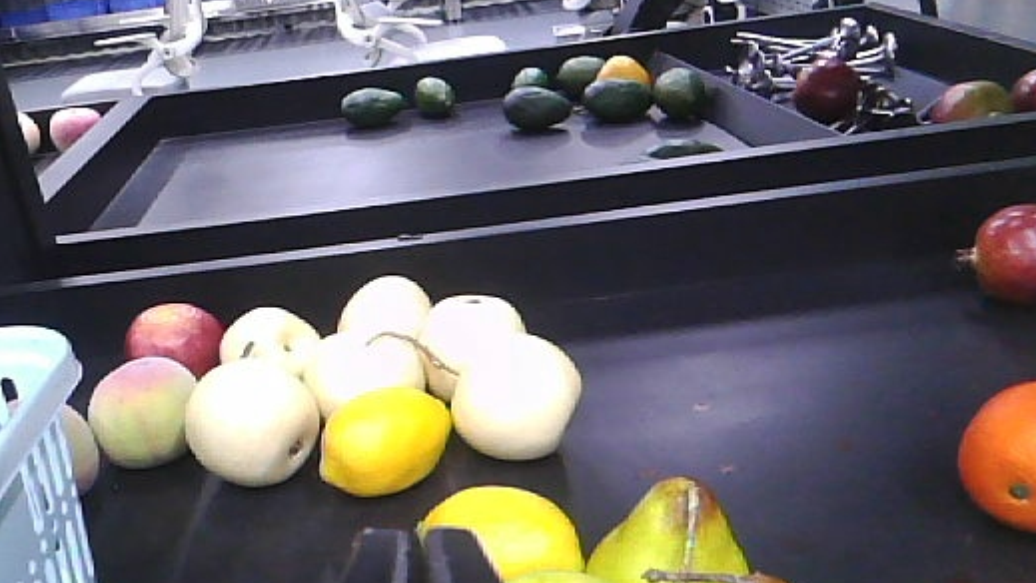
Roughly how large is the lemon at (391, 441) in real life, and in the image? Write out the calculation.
Real span ≈ 7.9 cm
Endpoints: (322, 441), (446, 441)
Apparent span = 446 − 322 = 124 px
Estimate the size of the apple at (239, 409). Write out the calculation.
Real span ≈ 8.6 cm
Endpoints: (205, 375), (298, 469)
Apparent span = √((298 − 205)² + (469 − 375)²) = 132 px
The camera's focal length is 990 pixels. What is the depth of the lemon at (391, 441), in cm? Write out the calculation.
Distance = focal length × real span / apparent span = 990 × 7.9 / 124 = 63.1 cm
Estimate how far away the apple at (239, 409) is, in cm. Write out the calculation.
Distance = focal length × real span / apparent span = 990 × 8.6 / 132 = 64.5 cm
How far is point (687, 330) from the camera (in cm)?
78.7
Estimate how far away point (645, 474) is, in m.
0.616
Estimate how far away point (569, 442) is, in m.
0.660
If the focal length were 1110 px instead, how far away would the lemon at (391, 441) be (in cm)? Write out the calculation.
Distance = focal length × real span / apparent span = 1110 × 7.9 / 124 = 70.7 cm
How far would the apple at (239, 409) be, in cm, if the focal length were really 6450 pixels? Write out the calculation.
Distance = focal length × real span / apparent span = 6450 × 8.6 / 132 = 420.2 cm
